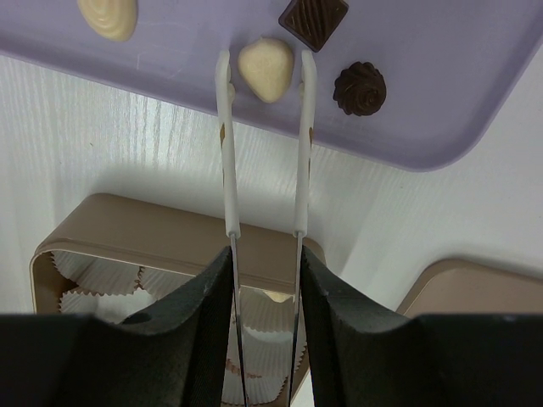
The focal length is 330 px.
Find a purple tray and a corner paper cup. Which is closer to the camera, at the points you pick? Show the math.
Purple tray: pixel (451, 58), depth ≈ 18.3 cm
Corner paper cup: pixel (97, 275), depth ≈ 24.0 cm
Comparison: 18.3 < 24.0
Closer: purple tray
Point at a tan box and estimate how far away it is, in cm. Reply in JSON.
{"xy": [114, 228], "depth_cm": 19.9}
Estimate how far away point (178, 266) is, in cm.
18.9
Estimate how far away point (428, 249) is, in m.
0.254
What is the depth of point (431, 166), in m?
0.211
